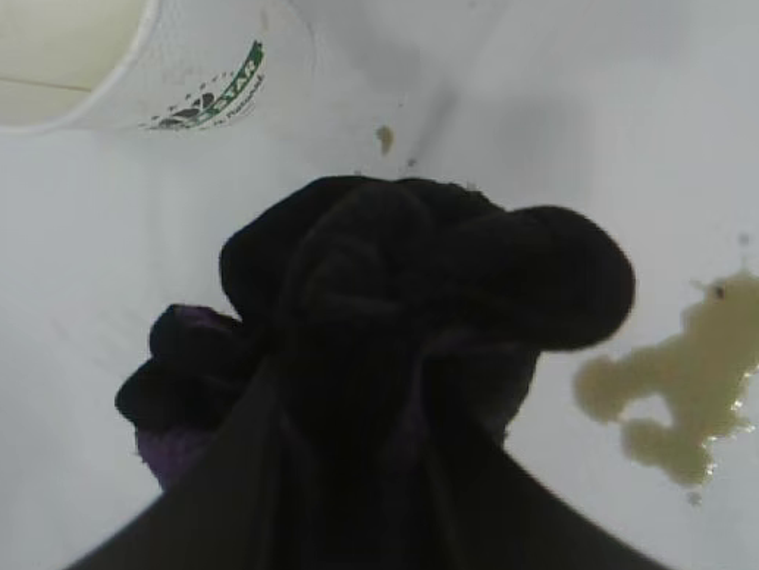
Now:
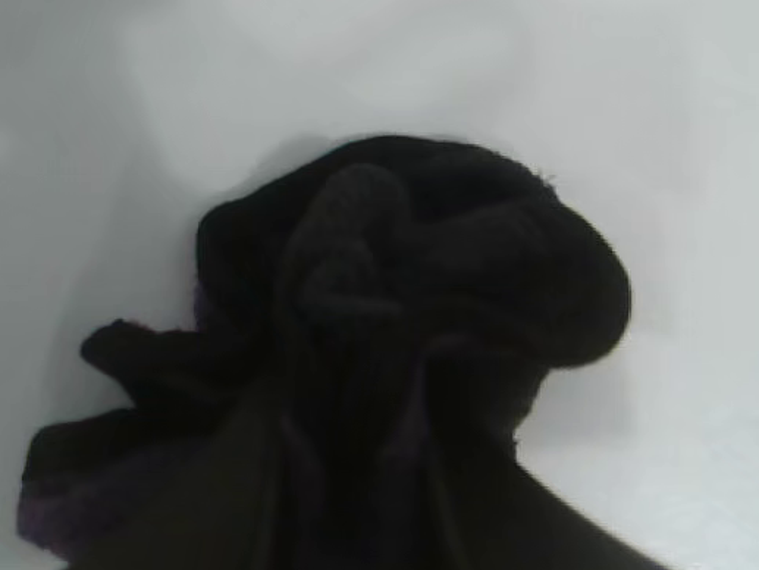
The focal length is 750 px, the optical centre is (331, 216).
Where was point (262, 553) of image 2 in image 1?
on the gripper
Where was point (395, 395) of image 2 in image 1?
on the gripper
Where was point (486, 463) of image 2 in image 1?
on the gripper
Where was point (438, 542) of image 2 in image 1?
on the gripper
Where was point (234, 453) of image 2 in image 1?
on the gripper
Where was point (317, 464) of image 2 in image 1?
on the gripper
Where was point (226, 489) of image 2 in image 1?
on the gripper
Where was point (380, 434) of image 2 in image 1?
on the gripper
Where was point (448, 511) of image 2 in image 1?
on the gripper
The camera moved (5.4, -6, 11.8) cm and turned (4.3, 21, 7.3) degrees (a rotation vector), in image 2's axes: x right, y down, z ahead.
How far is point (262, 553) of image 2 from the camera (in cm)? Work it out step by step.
Same point in image 1: it moves with the camera, so can't triangulate
Depth by eye: about 6.9 cm
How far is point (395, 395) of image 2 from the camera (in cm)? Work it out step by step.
Same point in image 1: it moves with the camera, so can't triangulate
Depth by eye: about 10.3 cm
